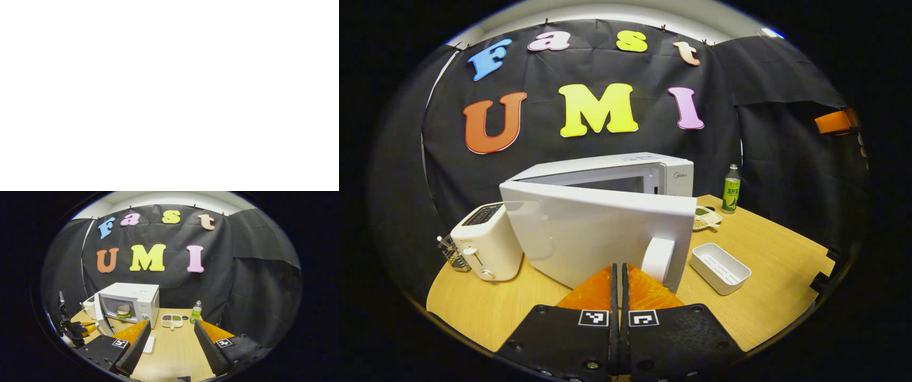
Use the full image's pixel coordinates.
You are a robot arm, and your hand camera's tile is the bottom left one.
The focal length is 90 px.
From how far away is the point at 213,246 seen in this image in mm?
741

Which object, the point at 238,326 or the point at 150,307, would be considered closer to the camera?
the point at 150,307

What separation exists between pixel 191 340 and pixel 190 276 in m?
0.644

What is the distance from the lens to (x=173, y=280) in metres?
0.873

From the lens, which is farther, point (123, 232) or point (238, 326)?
point (123, 232)

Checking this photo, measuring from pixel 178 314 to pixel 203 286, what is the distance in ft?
1.362

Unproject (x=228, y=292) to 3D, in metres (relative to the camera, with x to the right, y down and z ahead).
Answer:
(0.673, 0.076, 0.842)

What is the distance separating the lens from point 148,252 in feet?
2.723

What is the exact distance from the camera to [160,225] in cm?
73.0

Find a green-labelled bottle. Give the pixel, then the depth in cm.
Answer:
(195, 313), 56.0 cm

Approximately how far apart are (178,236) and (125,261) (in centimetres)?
64.2

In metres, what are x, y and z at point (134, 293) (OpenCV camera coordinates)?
(-0.230, 0.048, 0.539)

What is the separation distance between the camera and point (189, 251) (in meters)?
0.793

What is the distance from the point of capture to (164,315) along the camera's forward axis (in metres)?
0.710

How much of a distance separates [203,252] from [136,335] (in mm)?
912

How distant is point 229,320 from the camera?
0.780m

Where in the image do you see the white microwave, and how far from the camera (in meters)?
[141,296], 0.493 meters

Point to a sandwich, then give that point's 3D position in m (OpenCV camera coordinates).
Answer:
[123, 312], at (-0.343, 0.214, 0.576)

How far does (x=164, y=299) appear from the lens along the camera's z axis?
93.2 centimetres

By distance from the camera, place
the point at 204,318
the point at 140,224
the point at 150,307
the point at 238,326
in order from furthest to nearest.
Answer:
the point at 204,318 > the point at 140,224 > the point at 238,326 > the point at 150,307
